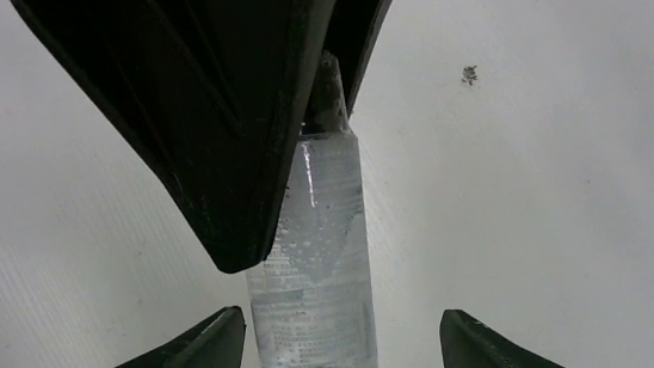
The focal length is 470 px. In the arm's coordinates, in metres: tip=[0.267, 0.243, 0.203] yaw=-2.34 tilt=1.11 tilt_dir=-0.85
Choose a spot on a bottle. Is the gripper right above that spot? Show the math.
Bottle: pixel (310, 290)
Going straight down, the gripper lands at: (339, 318)
Offset right in the picture ≈ -0.012 m
Offset up in the picture ≈ 0.004 m
Picture right, in the arm's axes = (cos(yaw), sin(yaw)) = (cos(-2.34), sin(-2.34)) = (-0.696, -0.718)
Picture up, in the arm's axes = (-sin(yaw), cos(yaw)) = (0.718, -0.696)
Move = offset right * picture right + offset up * picture up = -0.012 * (-0.696, -0.718) + 0.004 * (0.718, -0.696) = (0.011, 0.006) m
Goal = tip + move = (0.267, 0.243) + (0.011, 0.006) = (0.278, 0.249) m
Length of the move = sqrt(0.011^2 + 0.006^2) = 0.013 m
Lined up (within 0.02 m)? 0.013 < 0.02, so yes
